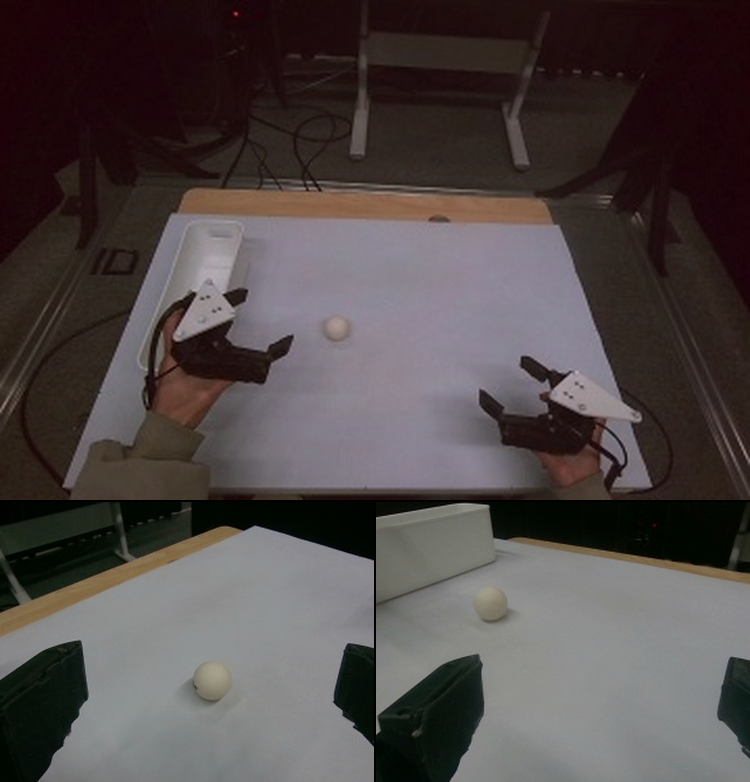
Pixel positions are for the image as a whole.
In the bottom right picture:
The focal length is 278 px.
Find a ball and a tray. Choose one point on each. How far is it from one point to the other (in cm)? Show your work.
Ball: pixel (492, 603), depth ≈ 31.7 cm
Tray: pixel (399, 553), depth ≈ 38.5 cm
Offset across the image ≈ 17.2 cm
Depth offset = 38.5 - 31.7 = 6.8 cm
Straight-line distance = √(offset across the image² + depth offset²) = √(17.2² + 6.8²) = 18.5 cm
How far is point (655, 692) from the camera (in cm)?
22.6
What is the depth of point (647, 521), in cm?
163.7
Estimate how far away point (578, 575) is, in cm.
44.4
